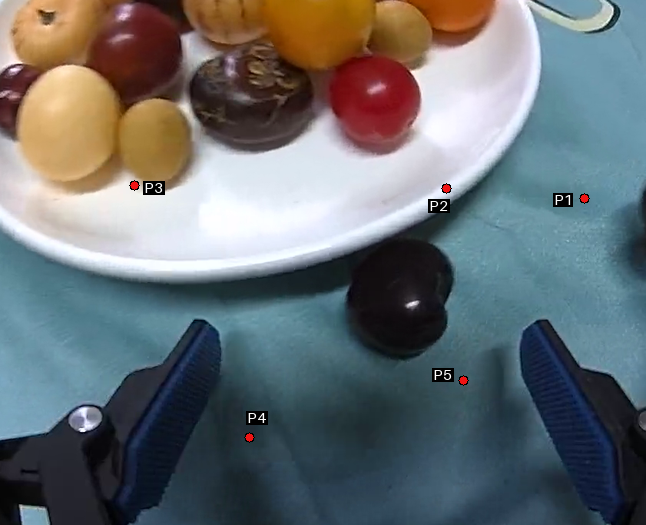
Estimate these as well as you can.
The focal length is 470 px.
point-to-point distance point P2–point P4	3.5 in
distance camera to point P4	4.9 in
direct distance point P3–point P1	6.6 in
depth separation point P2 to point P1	1.6 in
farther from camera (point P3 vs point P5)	Point P3
